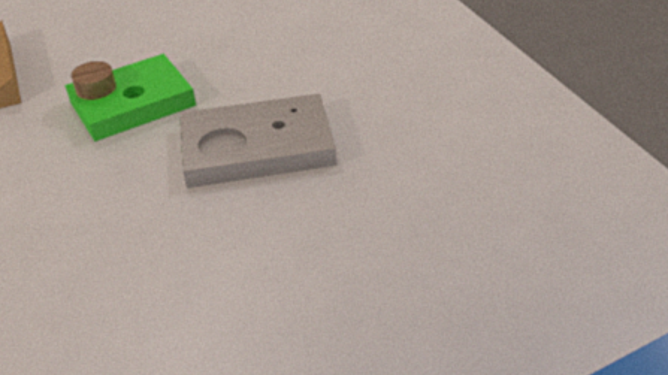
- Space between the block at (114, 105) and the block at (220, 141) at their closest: 3.1 cm
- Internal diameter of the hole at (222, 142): 5.0 cm
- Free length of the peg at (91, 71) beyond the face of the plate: 2.2 cm
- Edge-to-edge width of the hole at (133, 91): 2.4 cm
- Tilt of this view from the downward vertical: 48°
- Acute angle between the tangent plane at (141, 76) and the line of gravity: 90°
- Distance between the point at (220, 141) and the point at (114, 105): 13.3 cm
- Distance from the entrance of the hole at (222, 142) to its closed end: 0.7 cm
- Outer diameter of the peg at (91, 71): 4.4 cm
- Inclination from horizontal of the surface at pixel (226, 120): 1°
